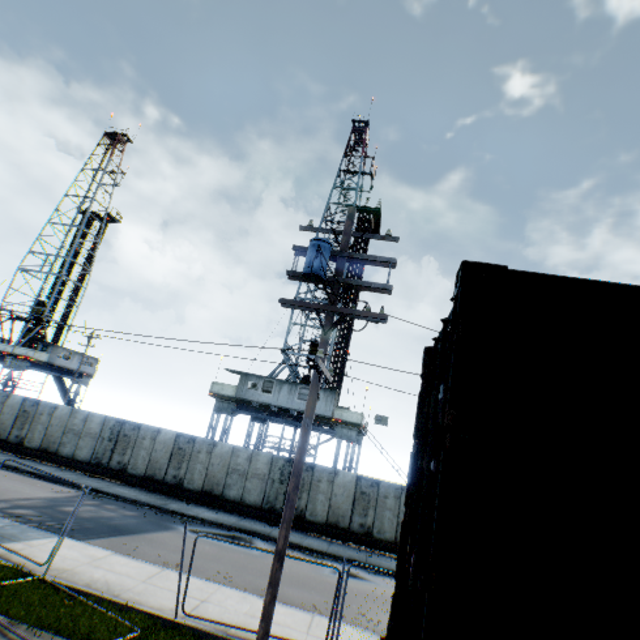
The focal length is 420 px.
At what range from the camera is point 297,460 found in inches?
319

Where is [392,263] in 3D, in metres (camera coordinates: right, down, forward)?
(1.57, -1.24, 9.01)

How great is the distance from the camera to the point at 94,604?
10181 millimetres

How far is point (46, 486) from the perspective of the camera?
21.1m

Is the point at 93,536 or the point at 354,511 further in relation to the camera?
the point at 354,511

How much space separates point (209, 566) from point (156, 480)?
37.0 feet

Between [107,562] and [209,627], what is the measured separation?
14.8ft

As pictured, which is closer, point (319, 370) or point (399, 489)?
point (319, 370)

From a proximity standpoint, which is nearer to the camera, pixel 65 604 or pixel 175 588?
pixel 65 604

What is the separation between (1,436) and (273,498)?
18.2 meters

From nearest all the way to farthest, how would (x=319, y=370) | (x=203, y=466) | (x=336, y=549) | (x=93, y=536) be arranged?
(x=319, y=370) → (x=93, y=536) → (x=336, y=549) → (x=203, y=466)

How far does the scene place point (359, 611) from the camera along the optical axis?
1408 cm

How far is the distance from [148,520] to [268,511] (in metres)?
6.73

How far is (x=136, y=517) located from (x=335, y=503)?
32.8 ft

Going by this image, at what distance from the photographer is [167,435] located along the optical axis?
25.6 m

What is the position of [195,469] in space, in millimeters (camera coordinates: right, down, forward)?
(-7264, 8684, 24762)

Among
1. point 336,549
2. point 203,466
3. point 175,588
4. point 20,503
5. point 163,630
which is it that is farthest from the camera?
point 203,466

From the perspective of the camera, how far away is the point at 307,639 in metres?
10.9

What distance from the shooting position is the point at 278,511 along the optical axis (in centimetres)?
2350

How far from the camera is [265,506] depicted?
932 inches

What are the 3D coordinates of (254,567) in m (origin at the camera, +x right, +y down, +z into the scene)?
(-2.47, 9.24, 16.08)

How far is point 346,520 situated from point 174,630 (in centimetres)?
1423

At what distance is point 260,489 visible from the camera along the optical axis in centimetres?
2397
